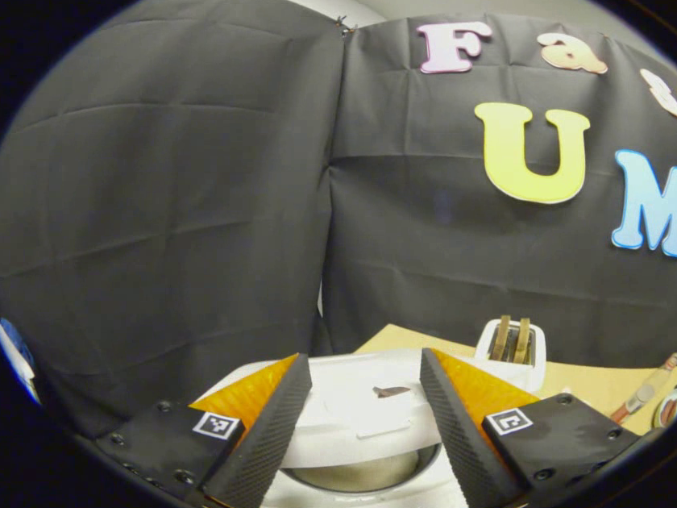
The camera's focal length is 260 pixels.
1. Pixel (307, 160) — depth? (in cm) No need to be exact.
74 cm
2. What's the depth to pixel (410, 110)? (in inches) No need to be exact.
25 in
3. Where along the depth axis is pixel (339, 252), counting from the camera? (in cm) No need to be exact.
88 cm
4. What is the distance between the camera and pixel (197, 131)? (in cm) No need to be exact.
52 cm
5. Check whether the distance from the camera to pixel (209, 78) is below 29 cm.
Nope
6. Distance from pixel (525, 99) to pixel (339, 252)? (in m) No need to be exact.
0.80 m
